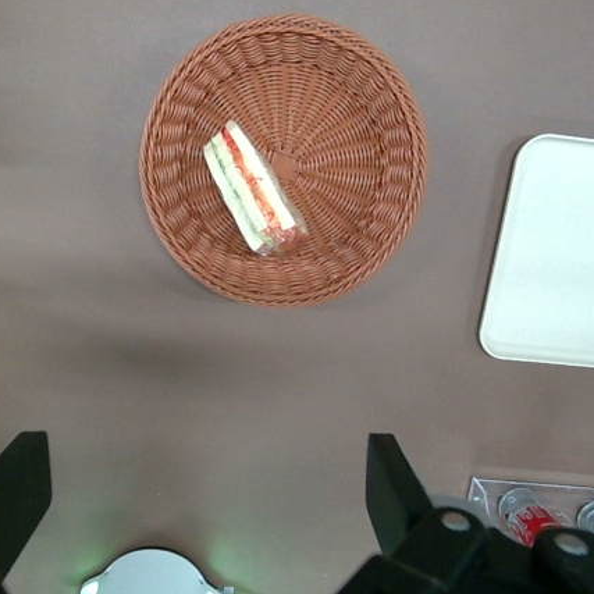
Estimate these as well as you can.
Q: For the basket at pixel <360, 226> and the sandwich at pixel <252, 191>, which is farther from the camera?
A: The basket
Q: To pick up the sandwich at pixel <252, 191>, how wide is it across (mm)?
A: 55 mm
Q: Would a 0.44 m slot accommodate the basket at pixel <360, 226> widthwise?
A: Yes
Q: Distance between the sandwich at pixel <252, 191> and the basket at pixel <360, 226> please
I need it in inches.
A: 5.9 in
